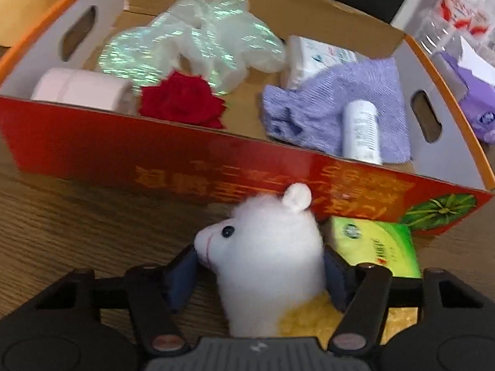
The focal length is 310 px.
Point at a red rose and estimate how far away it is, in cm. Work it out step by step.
Position in the image: (180, 102)
Edge pixels: (141, 90), (225, 105)
Span in the image = sqrt((225 - 141)^2 + (105 - 90)^2) = 85 px
Real span ≈ 5.7 cm
Distance from the camera = focal length * real span / span in the image = 310 * 5.7 / 85 = 20.8 cm
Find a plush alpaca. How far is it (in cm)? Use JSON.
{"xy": [267, 263], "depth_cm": 12.8}
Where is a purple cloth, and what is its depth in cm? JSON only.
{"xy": [346, 96], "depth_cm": 24.6}
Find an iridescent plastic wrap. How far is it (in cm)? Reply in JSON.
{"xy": [196, 34], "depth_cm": 21.6}
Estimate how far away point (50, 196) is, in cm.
16.1
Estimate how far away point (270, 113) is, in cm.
22.8
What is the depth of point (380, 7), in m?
0.295
